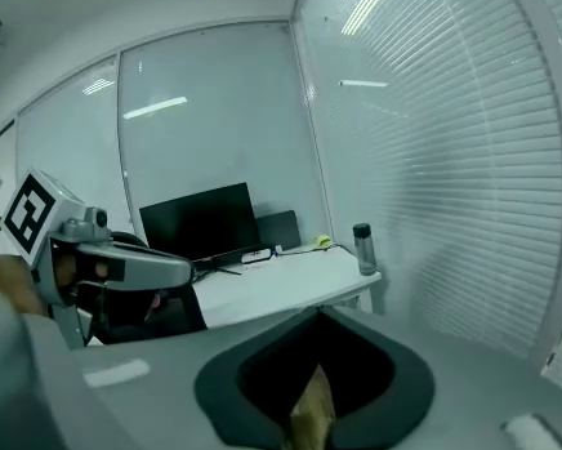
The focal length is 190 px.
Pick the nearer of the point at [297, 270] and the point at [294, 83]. The point at [297, 270] is in front.
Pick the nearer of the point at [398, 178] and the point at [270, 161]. The point at [398, 178] is in front.
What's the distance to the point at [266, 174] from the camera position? Maybe 116.9 centimetres.
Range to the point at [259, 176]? 116.8 centimetres, roughly.
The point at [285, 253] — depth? Its depth is about 117.5 centimetres.
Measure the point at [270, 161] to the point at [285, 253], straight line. The distance is about 56.6 centimetres.
